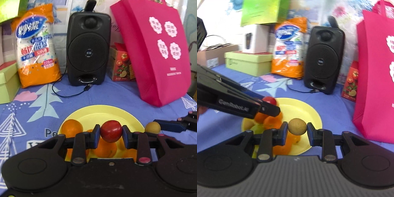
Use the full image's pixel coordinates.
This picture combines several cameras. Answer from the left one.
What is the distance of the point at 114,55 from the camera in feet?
1.179

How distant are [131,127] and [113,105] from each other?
8.1cm

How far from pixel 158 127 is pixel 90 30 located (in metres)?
0.278

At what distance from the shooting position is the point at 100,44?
0.290m

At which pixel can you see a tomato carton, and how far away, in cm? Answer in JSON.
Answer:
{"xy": [122, 65], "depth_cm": 36.2}

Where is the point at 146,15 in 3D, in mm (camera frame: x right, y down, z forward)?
(153, -285, 279)

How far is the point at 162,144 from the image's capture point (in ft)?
0.241

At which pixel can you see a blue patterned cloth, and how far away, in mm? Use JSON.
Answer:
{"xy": [23, 121], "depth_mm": 225}

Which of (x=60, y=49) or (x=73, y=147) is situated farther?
(x=60, y=49)

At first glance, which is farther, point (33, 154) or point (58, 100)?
point (58, 100)

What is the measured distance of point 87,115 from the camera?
0.260 meters

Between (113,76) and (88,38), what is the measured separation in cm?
16.1

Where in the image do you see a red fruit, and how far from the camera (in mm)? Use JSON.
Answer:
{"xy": [111, 131], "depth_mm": 131}

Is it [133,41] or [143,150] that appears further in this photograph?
[133,41]

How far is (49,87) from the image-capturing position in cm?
33.3

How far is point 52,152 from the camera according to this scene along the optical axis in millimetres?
66

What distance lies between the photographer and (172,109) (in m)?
0.310

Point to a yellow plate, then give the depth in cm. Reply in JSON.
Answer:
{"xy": [107, 112], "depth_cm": 27.1}

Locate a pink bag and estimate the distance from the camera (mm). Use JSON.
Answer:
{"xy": [157, 57], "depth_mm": 283}

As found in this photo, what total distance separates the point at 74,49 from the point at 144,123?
0.883 feet

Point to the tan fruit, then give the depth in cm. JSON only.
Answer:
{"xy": [153, 127], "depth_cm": 15.0}

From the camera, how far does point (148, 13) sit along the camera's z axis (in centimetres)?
28.3

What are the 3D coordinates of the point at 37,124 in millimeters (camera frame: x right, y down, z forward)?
(-135, 56, 219)
